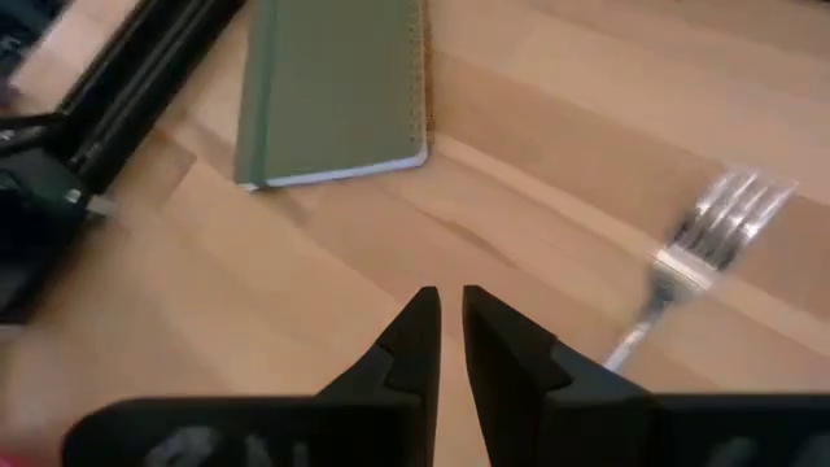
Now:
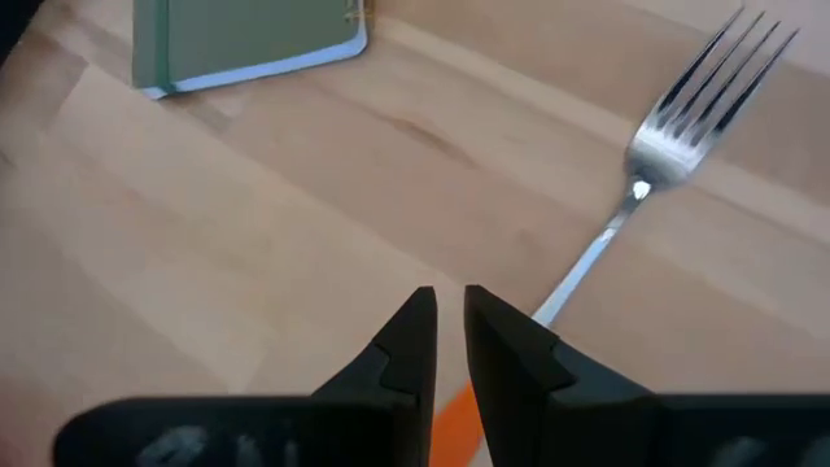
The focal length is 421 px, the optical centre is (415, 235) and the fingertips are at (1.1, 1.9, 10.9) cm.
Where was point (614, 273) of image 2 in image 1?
[639, 372]
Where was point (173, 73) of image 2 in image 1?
[266, 172]
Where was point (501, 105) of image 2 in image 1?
[540, 216]
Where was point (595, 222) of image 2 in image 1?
[622, 324]
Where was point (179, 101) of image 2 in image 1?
[268, 194]
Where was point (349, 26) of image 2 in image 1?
[413, 144]
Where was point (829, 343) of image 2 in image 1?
out of view
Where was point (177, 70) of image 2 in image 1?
[270, 170]
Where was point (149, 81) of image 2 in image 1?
[246, 177]
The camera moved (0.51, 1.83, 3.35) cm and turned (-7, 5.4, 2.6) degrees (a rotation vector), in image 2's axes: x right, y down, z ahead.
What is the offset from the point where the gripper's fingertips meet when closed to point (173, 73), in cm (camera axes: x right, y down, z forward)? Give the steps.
In image 1: (266, 172)
Lens distortion: small
Corrected for the turn = (266, 172) rotated by (7, -5.4, -2.6) degrees = (211, 123)
Parallax in y = 123 - 73 = 50 px
Pixels from centre = 123 - 235 = -112 px
Depth = (focal length * move down - pixels from centre * move ahead) / parallax = (421 * 1.83 - (-112) * 3.35) / 50 = (770.43 - (-375.2)) / 50 = 1145.63 / 50 = 22.9 cm
Right of the camera ≈ -13.4 cm
Down from the camera ≈ -8.9 cm
Offset = (right, down, depth) - fingertips = (-13.4, -8.9, 22.9) - (1.1, 1.9, 10.9) = (-14.5, -10.8, 12.0) cm
Would closing now pinch that exact spot? no
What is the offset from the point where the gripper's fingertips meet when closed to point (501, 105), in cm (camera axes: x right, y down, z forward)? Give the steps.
In image 1: (540, 216)
Lens distortion: small
Corrected for the turn = (540, 216) rotated by (7, -5.4, -2.6) degrees = (497, 160)
Parallax in y = 160 - 105 = 55 px
Pixels from centre = 160 - 235 = -75 px
Depth = (focal length * move down - pixels from centre * move ahead) / parallax = (421 * 1.83 - (-75) * 3.35) / 55 = (770.43 - (-251.25)) / 55 = 1021.68 / 55 = 18.6 cm
Right of the camera = (x - centre x) * depth / focal length = (501 - 415) * 18.6 / 421 = 3.8 cm
Down from the camera = (y - centre y) * depth / focal length = (105 - 235) * 18.6 / 421 = -5.7 cm
Offset = (right, down, depth) - fingertips = (3.8, -5.7, 18.6) - (1.1, 1.9, 10.9) = (2.7, -7.6, 7.7) cm
Would closing now pinch that exact spot? no
